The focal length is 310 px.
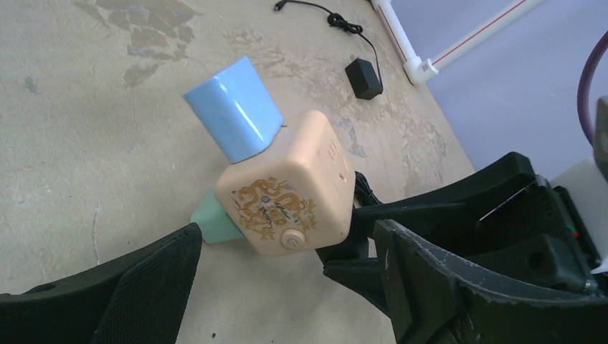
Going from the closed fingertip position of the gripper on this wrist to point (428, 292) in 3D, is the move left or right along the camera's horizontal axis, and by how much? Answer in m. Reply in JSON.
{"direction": "right", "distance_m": 0.043}

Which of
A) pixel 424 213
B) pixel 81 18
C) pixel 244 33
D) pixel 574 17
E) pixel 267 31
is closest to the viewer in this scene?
pixel 424 213

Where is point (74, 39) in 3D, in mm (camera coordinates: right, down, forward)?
(-159, -91, 206)

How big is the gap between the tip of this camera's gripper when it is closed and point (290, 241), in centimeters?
1.2

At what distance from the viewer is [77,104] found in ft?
0.63

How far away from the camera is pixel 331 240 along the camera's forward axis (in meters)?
0.15

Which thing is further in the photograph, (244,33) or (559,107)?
(559,107)

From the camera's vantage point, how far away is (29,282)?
14.8cm

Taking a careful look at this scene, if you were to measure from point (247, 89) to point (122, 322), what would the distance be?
104 mm

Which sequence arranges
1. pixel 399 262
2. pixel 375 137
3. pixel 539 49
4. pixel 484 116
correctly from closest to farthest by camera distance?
1. pixel 399 262
2. pixel 375 137
3. pixel 539 49
4. pixel 484 116

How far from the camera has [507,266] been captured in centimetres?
14.1

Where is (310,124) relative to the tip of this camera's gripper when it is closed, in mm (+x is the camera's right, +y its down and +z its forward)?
(9, -50, 9)

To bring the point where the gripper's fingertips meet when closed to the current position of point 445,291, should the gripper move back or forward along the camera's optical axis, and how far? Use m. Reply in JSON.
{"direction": "back", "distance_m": 0.068}

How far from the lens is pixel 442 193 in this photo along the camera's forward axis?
0.643 ft

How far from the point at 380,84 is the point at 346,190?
1.146ft

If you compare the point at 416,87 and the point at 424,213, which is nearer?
the point at 424,213

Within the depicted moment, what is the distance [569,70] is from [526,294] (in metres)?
0.66

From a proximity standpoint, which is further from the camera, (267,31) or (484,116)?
(484,116)

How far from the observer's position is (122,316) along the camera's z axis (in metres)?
0.08

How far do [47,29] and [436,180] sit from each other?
0.49 meters

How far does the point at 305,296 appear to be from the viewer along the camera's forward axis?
0.819ft

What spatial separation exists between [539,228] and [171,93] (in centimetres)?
25.7

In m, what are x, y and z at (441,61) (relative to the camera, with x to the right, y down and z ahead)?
(0.232, -0.199, 0.538)

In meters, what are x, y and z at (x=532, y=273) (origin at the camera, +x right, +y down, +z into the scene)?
(0.096, 0.042, 0.131)

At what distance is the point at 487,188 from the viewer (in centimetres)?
17.6

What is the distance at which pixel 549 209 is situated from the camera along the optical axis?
0.505ft

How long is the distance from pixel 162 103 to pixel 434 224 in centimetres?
21.3
